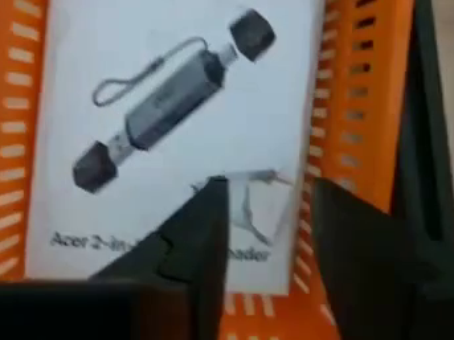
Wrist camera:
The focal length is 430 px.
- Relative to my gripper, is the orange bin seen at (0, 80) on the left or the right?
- left
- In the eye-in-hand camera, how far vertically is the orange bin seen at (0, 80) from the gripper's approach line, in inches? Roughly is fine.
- 1 inch up
